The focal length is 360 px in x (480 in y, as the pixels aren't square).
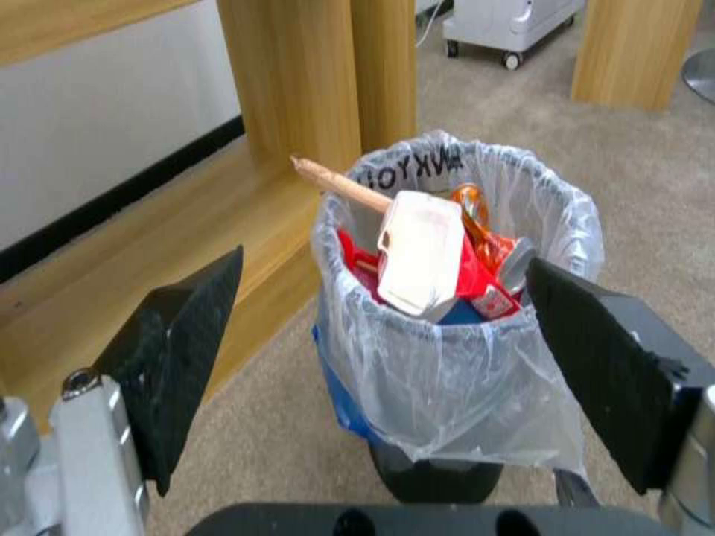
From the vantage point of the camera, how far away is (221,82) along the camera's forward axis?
109.6 centimetres

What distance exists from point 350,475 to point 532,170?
36.3cm

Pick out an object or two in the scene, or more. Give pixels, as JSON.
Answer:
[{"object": "bin", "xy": [447, 388]}]

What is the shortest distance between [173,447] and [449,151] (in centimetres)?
40.4

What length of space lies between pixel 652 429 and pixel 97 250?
84.1 cm

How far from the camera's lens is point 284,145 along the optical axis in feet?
2.74

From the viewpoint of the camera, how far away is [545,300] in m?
0.12

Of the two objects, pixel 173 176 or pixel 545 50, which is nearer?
pixel 173 176

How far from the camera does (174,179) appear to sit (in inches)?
41.39

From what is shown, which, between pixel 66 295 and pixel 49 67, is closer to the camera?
pixel 66 295

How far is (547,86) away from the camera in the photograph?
122.5 cm

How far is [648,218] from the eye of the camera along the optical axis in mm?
756

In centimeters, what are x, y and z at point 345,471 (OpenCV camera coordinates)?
(-1.9, 20.5, 49.4)

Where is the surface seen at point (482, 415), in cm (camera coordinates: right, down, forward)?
(10.4, 9.2, 30.6)

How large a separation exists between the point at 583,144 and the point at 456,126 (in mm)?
351

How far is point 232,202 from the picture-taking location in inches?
29.70

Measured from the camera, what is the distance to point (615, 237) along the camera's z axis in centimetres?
73.7

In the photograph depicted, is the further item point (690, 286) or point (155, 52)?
point (155, 52)
